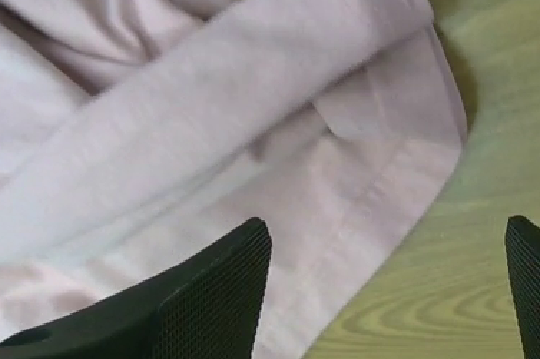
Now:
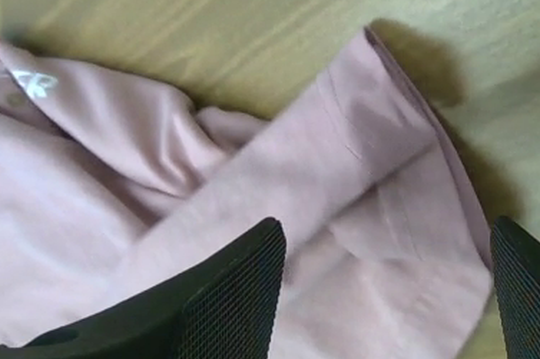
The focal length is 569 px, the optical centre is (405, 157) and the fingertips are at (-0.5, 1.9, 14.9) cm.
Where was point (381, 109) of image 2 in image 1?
out of view
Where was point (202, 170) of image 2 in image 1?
[159, 38]
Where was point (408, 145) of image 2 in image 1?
[409, 23]
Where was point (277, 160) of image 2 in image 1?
[266, 27]
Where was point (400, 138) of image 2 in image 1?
[404, 15]
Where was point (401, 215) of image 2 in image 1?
[390, 91]
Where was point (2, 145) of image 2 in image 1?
out of view
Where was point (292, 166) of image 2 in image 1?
[286, 33]
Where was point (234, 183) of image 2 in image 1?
[215, 46]
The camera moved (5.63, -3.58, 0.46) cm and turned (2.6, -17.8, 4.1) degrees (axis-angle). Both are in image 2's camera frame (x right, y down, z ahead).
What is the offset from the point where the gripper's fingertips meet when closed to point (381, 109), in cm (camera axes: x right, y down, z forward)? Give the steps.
Same point in image 1: out of view, so can't triangulate
Depth by eye ≈ 18.2 cm
Right of the camera = (x - centre x) * depth / focal length = (381 - 405) * 18.2 / 569 = -0.8 cm
Down from the camera = (y - centre y) * depth / focal length = (109 - 157) * 18.2 / 569 = -1.5 cm
Offset = (right, down, depth) - fingertips = (-0.8, -1.5, 18.2) - (-0.5, 1.9, 14.9) = (-0.3, -3.4, 3.3) cm
Would the fingertips close on that exact spot? no
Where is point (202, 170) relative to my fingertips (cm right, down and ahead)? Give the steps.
Same point in image 1: (159, 38)
Lens distortion: small
With the camera's turn undone = (159, 38) rotated by (-2.6, 17.8, -4.1) degrees = (344, 83)
Parallax in x = 344 - 202 = 142 px
Pixels from centre = 344 - 405 = -61 px
Depth = (focal length * move right - pixels from centre * move ahead) / parallax = (569 * 5.63 - (-61) * 0.46) / 142 = (3203.47 - (-28.06)) / 142 = 3231.53 / 142 = 22.8 cm
Right of the camera = (x - centre x) * depth / focal length = (202 - 405) * 22.8 / 569 = -8.1 cm
Down from the camera = (y - centre y) * depth / focal length = (170 - 157) * 22.8 / 569 = 0.5 cm
Offset = (right, down, depth) - fingertips = (-8.1, 0.5, 22.8) - (-0.5, 1.9, 14.9) = (-7.6, -1.4, 7.9) cm
Would the fingertips close on that exact spot? no
